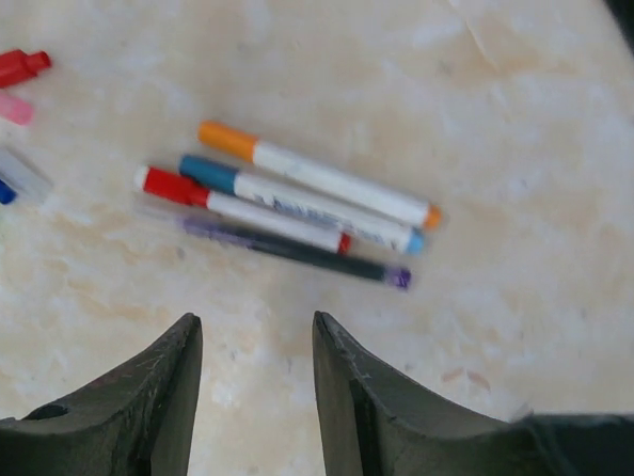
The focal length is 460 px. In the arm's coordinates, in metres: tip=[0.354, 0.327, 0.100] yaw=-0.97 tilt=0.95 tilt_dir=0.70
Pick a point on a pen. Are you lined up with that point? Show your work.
Pen: at (237, 143)
Spot straight below the gripper: (282, 312)
Offset right in the picture: about -0.020 m
Offset up in the picture: about 0.082 m
Picture right, in the arm's axes = (cos(yaw), sin(yaw)) = (cos(-0.97), sin(-0.97)) = (0.565, -0.825)
Picture up, in the arm's axes = (-sin(yaw), cos(yaw)) = (0.825, 0.565)
Move = offset right * picture right + offset up * picture up = -0.020 * (0.565, -0.825) + 0.082 * (0.825, 0.565) = (0.056, 0.063) m
New position = tip + move = (0.354, 0.327) + (0.056, 0.063) = (0.410, 0.390) m
Length of the move = sqrt(0.056^2 + 0.063^2) = 0.084 m
Lined up (within 0.02 m)? 0.084 >= 0.02, so no
